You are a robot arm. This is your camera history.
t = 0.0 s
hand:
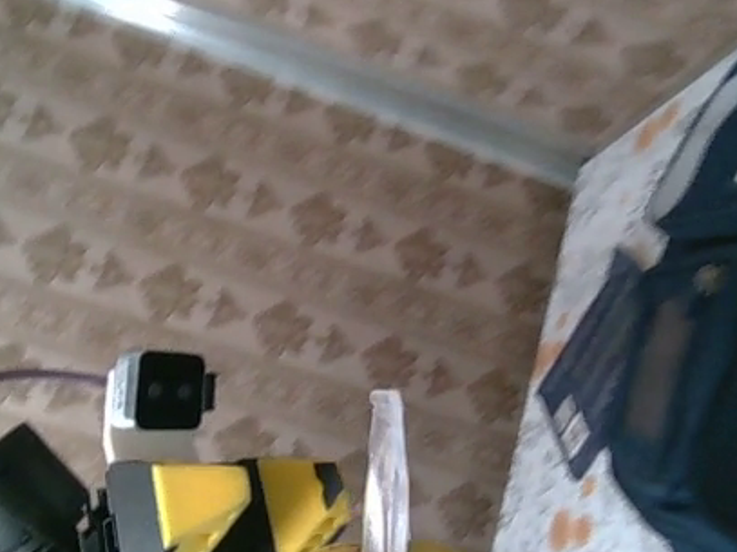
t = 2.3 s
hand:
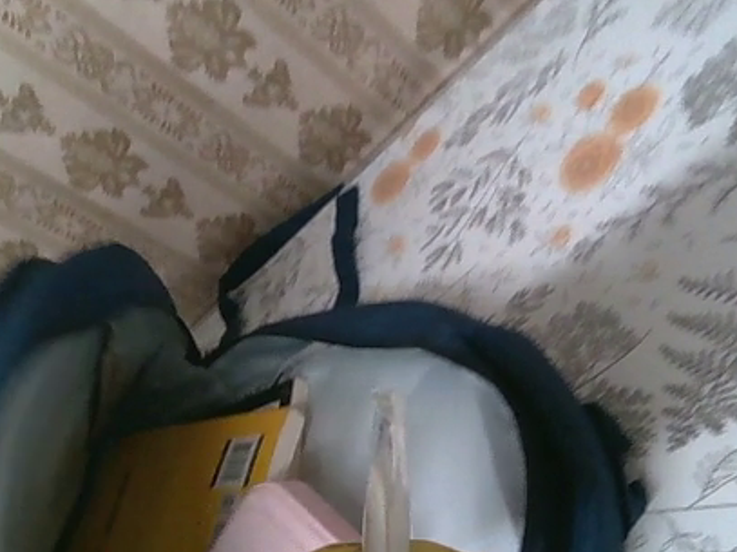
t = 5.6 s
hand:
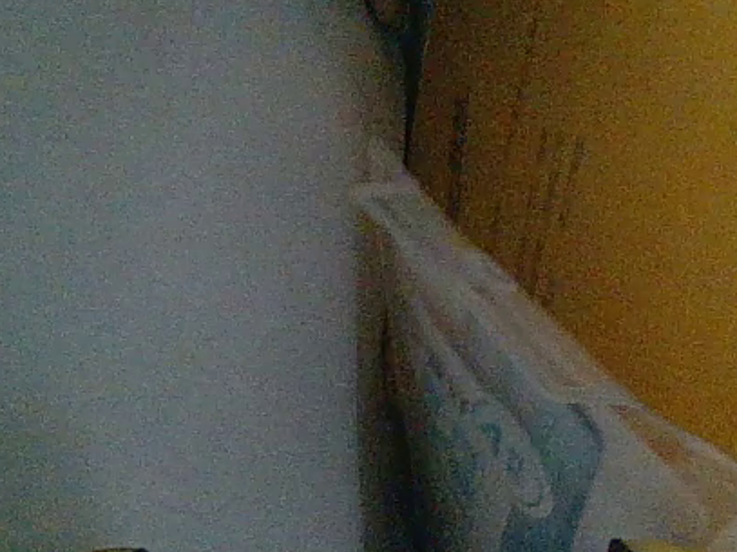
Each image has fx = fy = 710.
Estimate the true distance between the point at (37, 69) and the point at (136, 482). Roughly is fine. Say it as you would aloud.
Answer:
Six centimetres
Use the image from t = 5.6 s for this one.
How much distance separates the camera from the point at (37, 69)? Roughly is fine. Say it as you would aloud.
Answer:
Nine centimetres
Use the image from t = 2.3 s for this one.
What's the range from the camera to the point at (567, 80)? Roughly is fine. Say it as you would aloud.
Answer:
Forty-nine centimetres
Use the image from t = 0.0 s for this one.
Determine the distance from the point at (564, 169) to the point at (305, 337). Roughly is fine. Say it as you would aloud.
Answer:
Forty centimetres
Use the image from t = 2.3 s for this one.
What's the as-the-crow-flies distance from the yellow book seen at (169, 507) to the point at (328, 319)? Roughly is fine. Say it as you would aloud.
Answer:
Sixteen centimetres
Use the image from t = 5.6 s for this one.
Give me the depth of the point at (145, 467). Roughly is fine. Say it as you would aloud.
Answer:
Eleven centimetres
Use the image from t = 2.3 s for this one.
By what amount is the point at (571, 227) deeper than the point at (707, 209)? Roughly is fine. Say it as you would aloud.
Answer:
Six centimetres
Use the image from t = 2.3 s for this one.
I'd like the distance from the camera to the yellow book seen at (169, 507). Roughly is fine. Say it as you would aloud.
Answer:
Forty-four centimetres
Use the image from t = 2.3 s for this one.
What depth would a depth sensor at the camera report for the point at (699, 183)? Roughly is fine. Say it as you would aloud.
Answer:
Thirty-eight centimetres
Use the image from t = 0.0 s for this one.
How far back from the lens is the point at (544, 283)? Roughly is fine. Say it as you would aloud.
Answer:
Ninety centimetres
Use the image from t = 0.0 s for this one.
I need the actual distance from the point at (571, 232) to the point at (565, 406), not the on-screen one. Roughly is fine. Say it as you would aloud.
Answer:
Twenty-five centimetres
